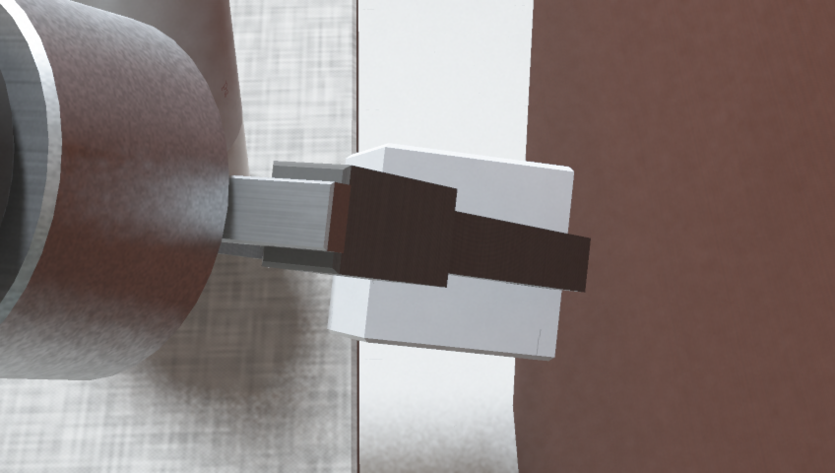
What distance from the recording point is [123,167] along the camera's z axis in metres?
0.27

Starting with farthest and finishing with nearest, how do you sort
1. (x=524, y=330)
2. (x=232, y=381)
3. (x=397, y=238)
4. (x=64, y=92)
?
1. (x=232, y=381)
2. (x=524, y=330)
3. (x=397, y=238)
4. (x=64, y=92)

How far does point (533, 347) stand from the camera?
40.2 centimetres

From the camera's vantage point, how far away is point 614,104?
2.322 feet

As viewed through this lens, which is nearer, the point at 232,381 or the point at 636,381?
the point at 232,381

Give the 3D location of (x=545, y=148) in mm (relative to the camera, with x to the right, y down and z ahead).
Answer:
(83, -57, 1043)

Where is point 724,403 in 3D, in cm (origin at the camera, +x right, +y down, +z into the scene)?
(9.2, 5.0, 48.3)

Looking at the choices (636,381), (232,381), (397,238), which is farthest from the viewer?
(636,381)

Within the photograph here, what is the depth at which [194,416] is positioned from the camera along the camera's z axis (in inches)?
22.30

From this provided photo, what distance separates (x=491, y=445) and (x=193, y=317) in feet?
2.72

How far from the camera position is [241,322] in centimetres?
59.7

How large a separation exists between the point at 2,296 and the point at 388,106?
57.47 inches

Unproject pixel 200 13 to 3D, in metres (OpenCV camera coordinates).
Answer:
(-0.074, -0.076, 0.551)

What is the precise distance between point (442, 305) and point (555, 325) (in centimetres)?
3.0

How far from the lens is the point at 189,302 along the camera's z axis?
0.29 meters

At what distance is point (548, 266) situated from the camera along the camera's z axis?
0.38m

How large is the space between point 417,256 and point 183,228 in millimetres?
49

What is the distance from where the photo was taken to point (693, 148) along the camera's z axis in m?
0.52

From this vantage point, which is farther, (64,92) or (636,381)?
(636,381)

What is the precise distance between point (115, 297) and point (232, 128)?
0.33m

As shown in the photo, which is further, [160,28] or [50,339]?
[160,28]

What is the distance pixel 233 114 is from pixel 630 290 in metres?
0.19

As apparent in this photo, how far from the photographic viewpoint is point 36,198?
25.8cm
